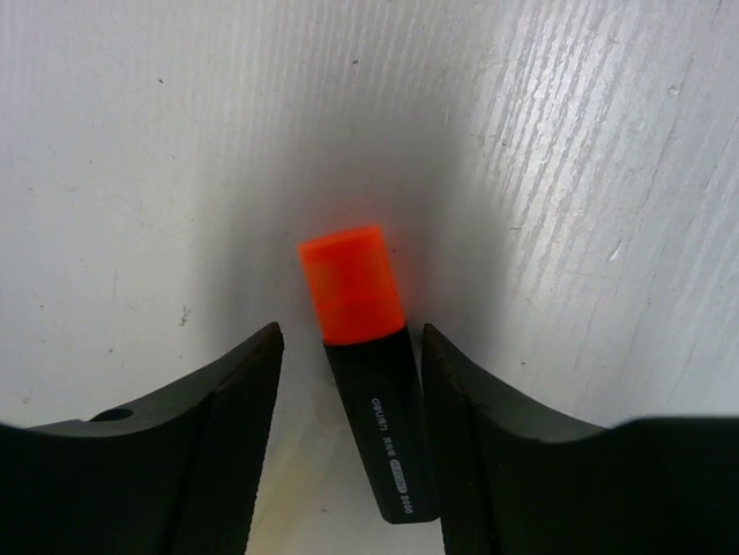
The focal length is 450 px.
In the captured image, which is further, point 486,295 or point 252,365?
point 486,295

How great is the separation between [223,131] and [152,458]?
10.8cm

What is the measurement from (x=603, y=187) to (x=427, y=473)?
101 millimetres

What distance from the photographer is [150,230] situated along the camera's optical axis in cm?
15.5

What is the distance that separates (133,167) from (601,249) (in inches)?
5.93

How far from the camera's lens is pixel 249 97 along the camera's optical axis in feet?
0.450

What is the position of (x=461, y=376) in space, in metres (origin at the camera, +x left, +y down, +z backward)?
(-0.020, 0.020, -0.100)

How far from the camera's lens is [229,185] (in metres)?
0.146

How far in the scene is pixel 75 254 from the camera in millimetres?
163

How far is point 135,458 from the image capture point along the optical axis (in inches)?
2.29

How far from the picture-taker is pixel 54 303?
0.559 ft

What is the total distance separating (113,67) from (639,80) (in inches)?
6.11

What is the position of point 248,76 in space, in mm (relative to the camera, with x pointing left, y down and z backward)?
(37, -63, -136)

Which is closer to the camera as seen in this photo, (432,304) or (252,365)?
(252,365)

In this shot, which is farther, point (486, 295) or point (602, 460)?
point (486, 295)

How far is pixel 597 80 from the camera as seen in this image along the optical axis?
12.0 centimetres

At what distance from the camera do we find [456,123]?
0.129 meters

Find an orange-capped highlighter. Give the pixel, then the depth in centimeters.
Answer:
(346,283), 13.0 centimeters
